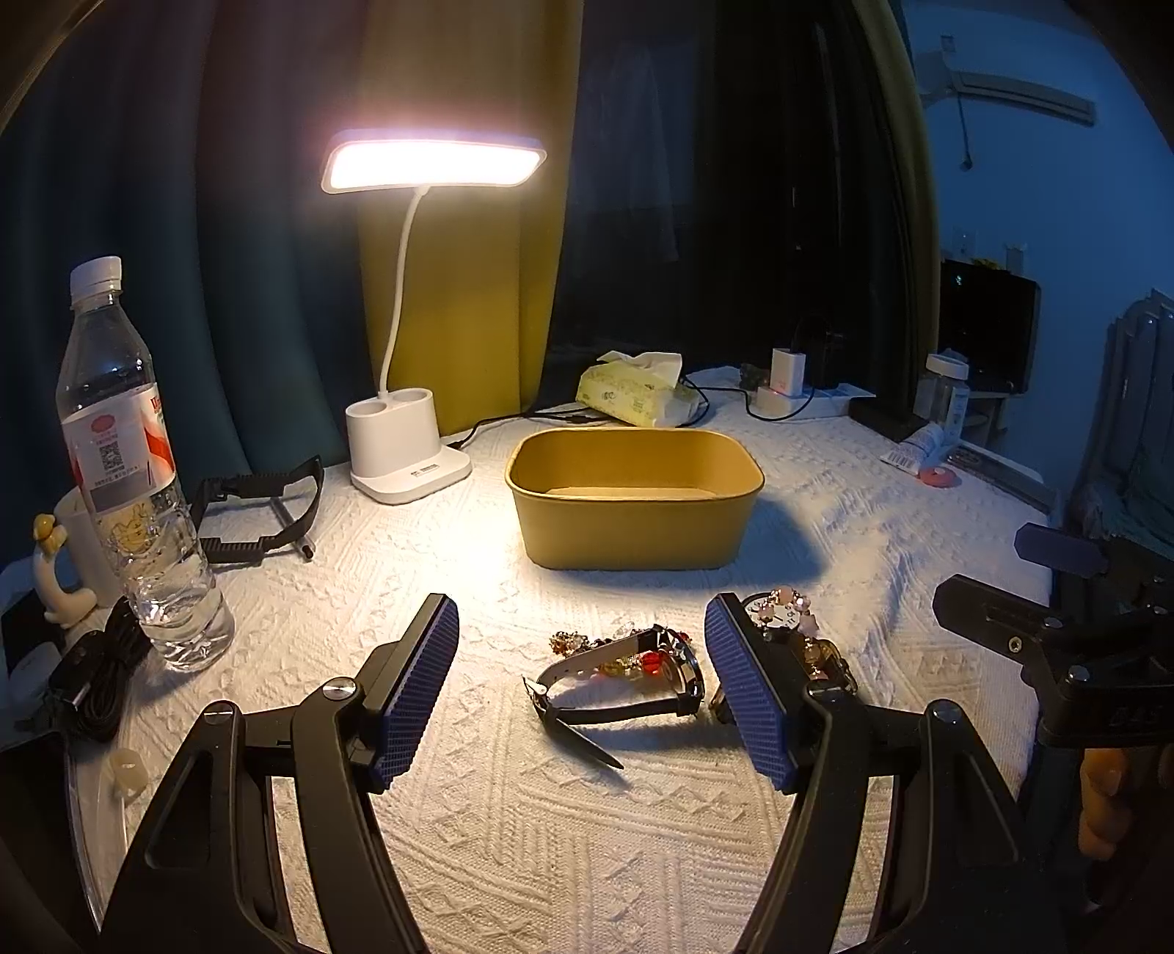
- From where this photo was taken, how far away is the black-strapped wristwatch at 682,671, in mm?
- Roughly 181 millimetres.
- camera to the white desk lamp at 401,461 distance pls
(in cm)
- The camera is 39.3 centimetres from the white desk lamp at 401,461.
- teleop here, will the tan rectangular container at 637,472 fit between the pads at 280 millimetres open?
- Yes
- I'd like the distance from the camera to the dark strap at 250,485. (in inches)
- About 13.2 inches.
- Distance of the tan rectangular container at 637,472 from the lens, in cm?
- The tan rectangular container at 637,472 sits about 36.3 centimetres away.
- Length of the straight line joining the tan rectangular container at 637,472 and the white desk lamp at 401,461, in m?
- Estimated: 0.213 metres.
